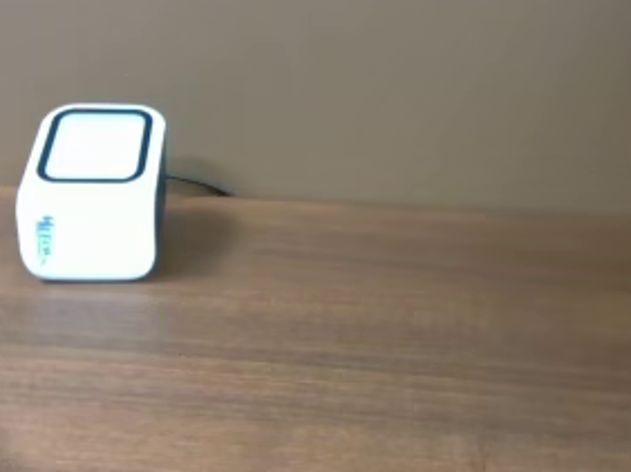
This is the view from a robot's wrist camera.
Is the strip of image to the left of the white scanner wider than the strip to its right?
No.

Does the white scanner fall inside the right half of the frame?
No.

